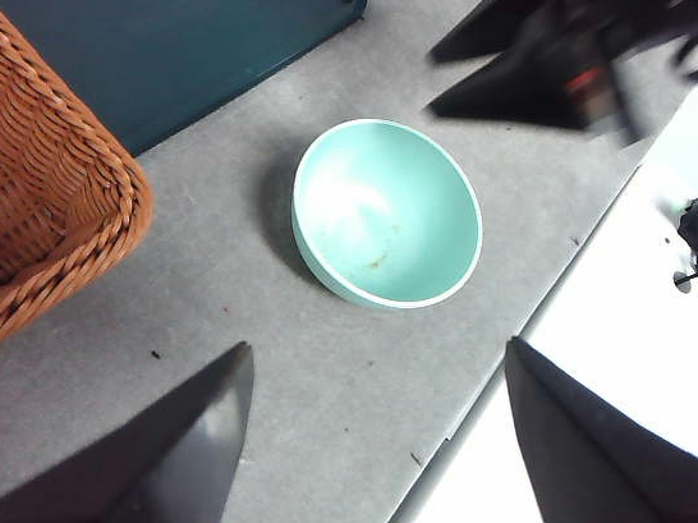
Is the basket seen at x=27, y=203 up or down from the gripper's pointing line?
Go down.
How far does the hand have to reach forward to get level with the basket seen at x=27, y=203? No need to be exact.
Estimated 181 mm.
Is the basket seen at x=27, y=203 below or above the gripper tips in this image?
In the image, the basket seen at x=27, y=203 is above the gripper tips.
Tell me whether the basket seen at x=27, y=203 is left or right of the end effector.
Looks like left.
